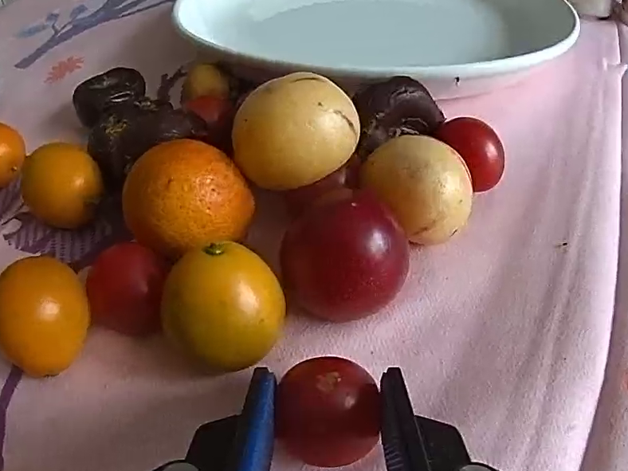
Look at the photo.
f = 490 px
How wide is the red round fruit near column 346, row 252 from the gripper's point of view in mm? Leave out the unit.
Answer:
40
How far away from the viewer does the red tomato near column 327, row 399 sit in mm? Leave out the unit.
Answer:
115
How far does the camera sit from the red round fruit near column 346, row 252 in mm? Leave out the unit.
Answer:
139
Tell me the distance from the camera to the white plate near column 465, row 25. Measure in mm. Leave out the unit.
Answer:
298
